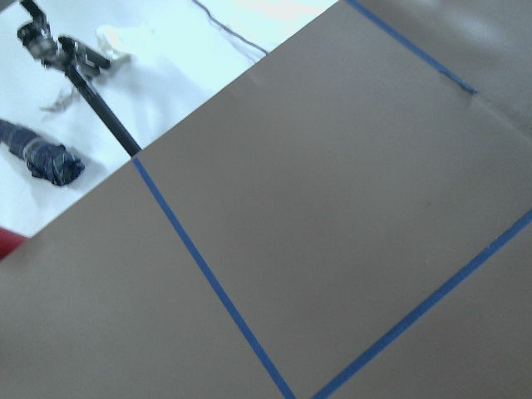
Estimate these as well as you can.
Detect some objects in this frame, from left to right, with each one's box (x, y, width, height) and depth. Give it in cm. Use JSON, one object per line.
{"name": "red object", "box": [0, 228, 27, 31], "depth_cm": 58.0}
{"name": "dark blue umbrella", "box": [0, 120, 85, 66], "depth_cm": 66.0}
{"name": "black metal stand", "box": [17, 0, 124, 157], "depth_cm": 61.9}

